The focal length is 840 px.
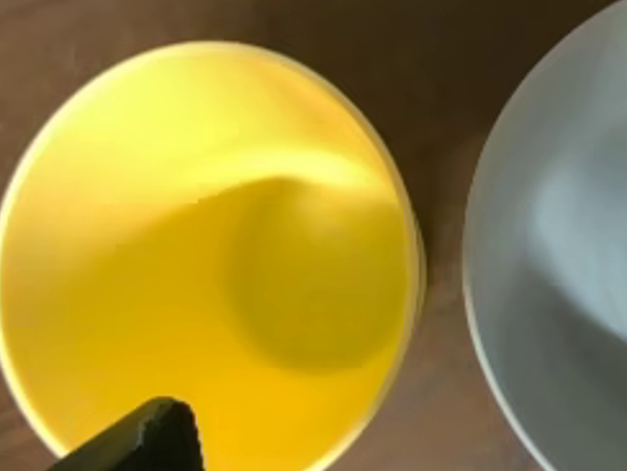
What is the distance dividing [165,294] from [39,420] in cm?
5.2

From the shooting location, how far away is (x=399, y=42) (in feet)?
0.73

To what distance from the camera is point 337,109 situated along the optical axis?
0.14 meters

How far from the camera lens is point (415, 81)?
0.22 meters

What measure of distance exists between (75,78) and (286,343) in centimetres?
9.8

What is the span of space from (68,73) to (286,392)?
0.370ft

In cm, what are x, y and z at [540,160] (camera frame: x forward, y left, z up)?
(19.6, -5.5, 1.8)

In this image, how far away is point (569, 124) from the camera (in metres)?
0.20

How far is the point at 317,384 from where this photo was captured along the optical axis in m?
0.21

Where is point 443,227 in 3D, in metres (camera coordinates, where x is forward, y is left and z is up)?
(0.217, -0.034, 0.002)

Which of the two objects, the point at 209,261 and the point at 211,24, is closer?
the point at 209,261

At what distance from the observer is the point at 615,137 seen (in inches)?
7.98

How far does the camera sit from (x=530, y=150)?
0.607 feet

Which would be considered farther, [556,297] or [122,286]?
[556,297]

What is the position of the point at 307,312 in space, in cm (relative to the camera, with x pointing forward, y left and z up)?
(22.2, 0.1, -2.0)

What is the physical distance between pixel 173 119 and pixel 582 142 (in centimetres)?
10.2

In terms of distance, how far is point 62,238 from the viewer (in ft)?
0.54

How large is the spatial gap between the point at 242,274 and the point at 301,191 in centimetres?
2.6

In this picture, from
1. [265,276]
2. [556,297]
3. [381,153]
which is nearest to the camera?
[381,153]

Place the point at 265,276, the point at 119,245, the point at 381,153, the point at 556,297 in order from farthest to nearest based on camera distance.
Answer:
the point at 265,276
the point at 556,297
the point at 119,245
the point at 381,153

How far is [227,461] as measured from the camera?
15.4 centimetres

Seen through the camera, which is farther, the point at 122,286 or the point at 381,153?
the point at 122,286
